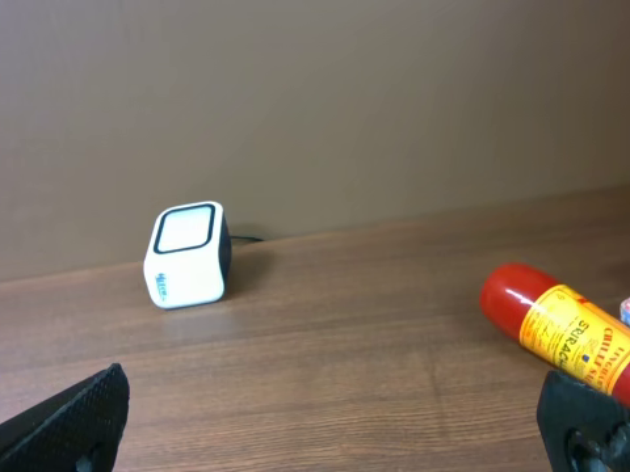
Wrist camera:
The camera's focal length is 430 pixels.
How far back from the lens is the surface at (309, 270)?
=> 539 mm
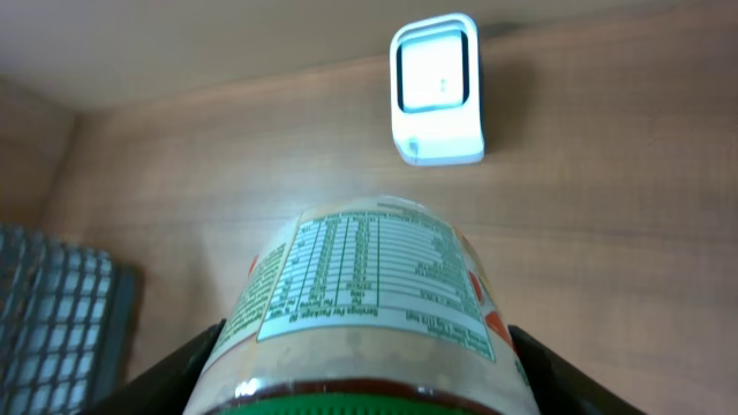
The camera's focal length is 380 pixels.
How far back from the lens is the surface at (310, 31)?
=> 478 mm
